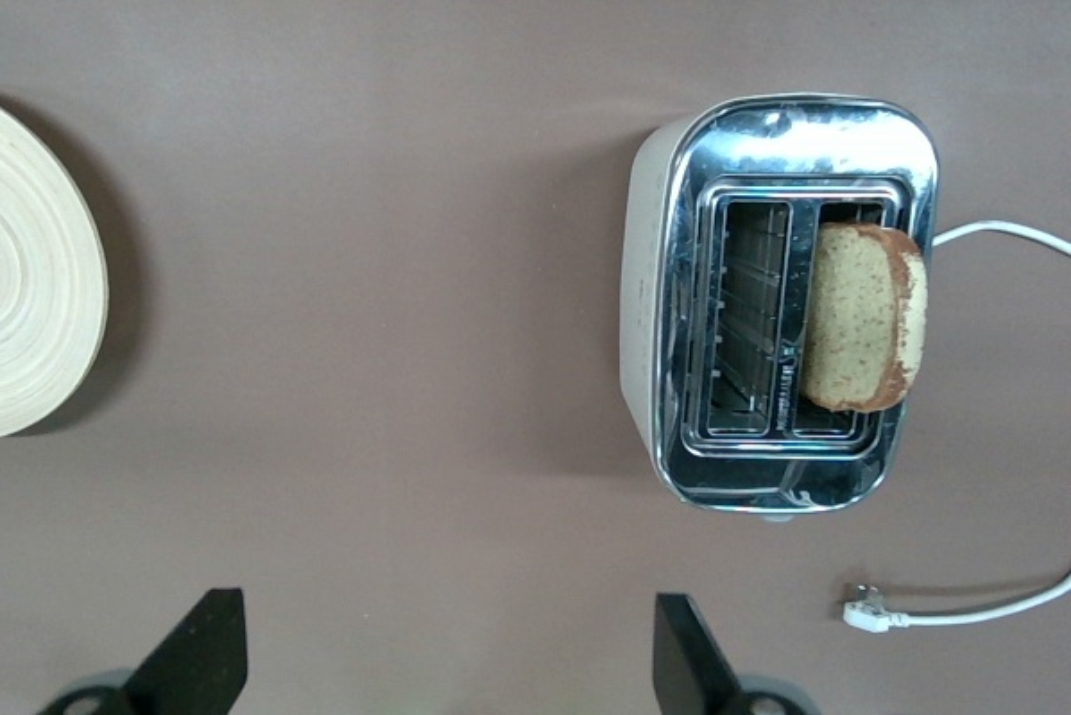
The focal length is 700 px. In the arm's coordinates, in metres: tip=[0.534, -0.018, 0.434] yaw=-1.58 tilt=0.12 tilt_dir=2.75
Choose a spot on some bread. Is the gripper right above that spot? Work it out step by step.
Bread: at (865, 321)
Where the gripper would land: (507, 310)
Error right in the image: about 0.199 m
Error up in the image: about 0.027 m
Image right, in the arm's axes = (cos(yaw), sin(yaw)) = (cos(-1.58), sin(-1.58)) = (-0.009, -1.000)
Image up, in the arm's axes = (-sin(yaw), cos(yaw)) = (1.000, -0.009)
Move = error right * image right + error up * image up = 0.199 * (-0.009, -1.000) + 0.027 * (1.000, -0.009) = (0.025, -0.199) m
Target = tip + move = (0.534, -0.018) + (0.025, -0.199) = (0.559, -0.217) m
Distance to move = sqrt(0.025^2 + (-0.199)^2) = 0.201 m
Lined up (within 0.02 m)? 0.201 >= 0.02, so no
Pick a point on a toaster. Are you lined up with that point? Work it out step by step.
Toaster: at (735, 187)
Where the gripper would land: (507, 310)
Error right in the image: about 0.130 m
Error up in the image: about 0.098 m
Image right, in the arm's axes = (cos(yaw), sin(yaw)) = (cos(-1.58), sin(-1.58)) = (-0.009, -1.000)
Image up, in the arm's axes = (-sin(yaw), cos(yaw)) = (1.000, -0.009)
Move = error right * image right + error up * image up = 0.130 * (-0.009, -1.000) + 0.098 * (1.000, -0.009) = (0.097, -0.131) m
Target = tip + move = (0.534, -0.018) + (0.097, -0.131) = (0.631, -0.149) m
Distance to move = sqrt(0.097^2 + (-0.131)^2) = 0.163 m
Lined up (within 0.02 m)? 0.163 >= 0.02, so no
